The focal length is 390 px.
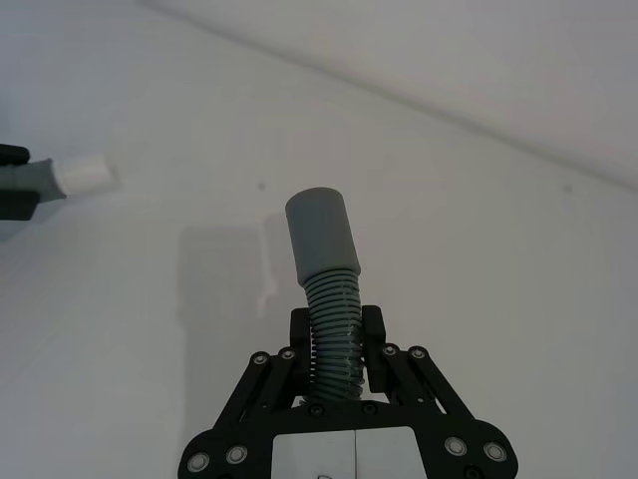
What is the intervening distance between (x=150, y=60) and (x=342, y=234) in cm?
26.4

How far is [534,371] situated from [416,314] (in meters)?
0.084

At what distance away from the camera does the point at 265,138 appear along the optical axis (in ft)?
1.000

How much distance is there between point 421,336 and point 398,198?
10.5 cm

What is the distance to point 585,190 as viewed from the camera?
0.336 metres

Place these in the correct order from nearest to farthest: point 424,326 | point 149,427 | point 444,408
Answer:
point 444,408, point 149,427, point 424,326

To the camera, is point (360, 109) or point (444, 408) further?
point (360, 109)

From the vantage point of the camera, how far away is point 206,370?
22.3 centimetres

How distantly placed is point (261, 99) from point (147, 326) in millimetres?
199

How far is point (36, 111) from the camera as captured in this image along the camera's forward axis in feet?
0.935

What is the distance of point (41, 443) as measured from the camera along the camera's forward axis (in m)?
0.196

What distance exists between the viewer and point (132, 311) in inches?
9.14

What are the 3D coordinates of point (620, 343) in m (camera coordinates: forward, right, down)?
(0.270, 0.209, 0.073)

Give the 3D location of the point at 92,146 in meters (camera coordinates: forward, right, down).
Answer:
(0.279, -0.164, -0.067)

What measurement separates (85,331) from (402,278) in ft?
0.651

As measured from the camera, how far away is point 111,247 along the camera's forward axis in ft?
0.811

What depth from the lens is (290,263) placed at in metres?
0.260

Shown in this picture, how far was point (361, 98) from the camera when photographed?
1.119 ft

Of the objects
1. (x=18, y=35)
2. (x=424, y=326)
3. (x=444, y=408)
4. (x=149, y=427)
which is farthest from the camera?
(x=18, y=35)

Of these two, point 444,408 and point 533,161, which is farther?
point 533,161

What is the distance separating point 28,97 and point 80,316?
18.1 centimetres

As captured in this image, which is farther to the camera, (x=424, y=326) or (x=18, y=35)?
(x=18, y=35)

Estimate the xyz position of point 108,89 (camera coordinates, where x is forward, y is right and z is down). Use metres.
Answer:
(0.304, -0.167, -0.118)
